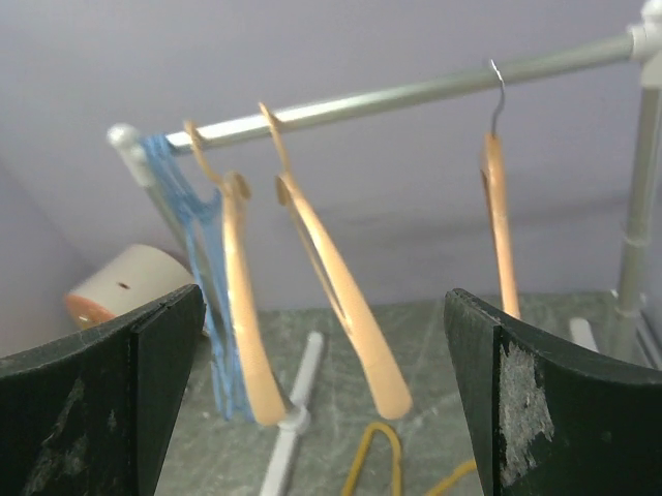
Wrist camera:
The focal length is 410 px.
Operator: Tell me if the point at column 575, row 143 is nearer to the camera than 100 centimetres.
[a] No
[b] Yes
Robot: [b] Yes
